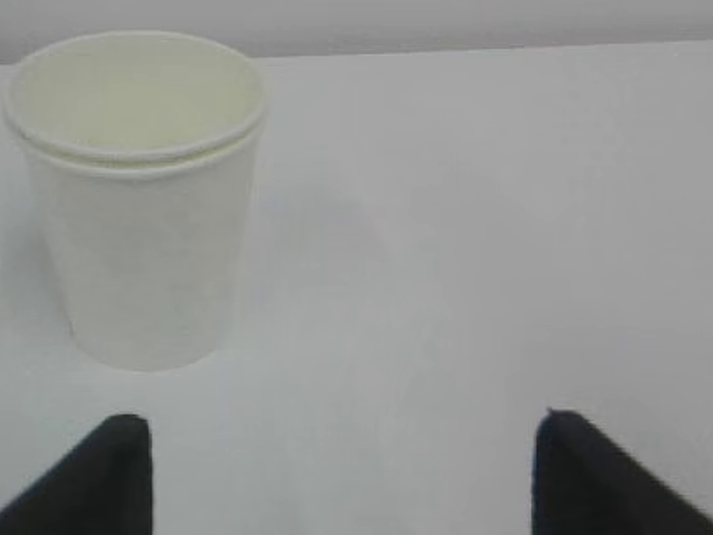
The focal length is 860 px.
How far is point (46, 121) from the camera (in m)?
0.238
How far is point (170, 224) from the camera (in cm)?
23.3
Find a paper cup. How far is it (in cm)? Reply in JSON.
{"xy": [137, 126], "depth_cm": 26.6}
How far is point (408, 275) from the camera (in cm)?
32.8
